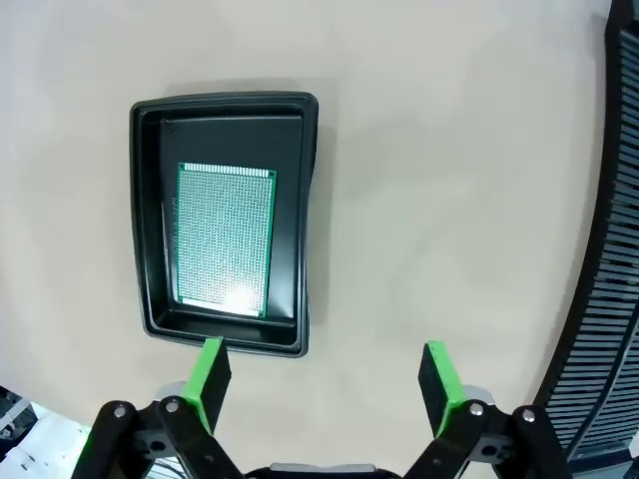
How far from the surface at (125, 53) is the surface at (503, 164)?
Options: 57 cm | 101 cm | 32 cm

32 cm

What's the distance to the surface at (333, 279) from the camera position?
Options: 46 cm | 27 cm

27 cm

Report the depth value at the surface at (125, 53).
Options: 42 cm | 24 cm

24 cm

the depth at the surface at (503, 164)?
Options: 47 cm | 23 cm

23 cm

i need the depth for the surface at (309, 406)
Options: 14 cm | 21 cm | 46 cm | 31 cm

31 cm

Along the viewing direction, how far away is the surface at (400, 377)?
Options: 29 cm | 62 cm | 14 cm | 6 cm

29 cm

Give the depth of the surface at (605, 199) relative to the camera.
Options: 12 cm | 6 cm | 22 cm | 3 cm

22 cm

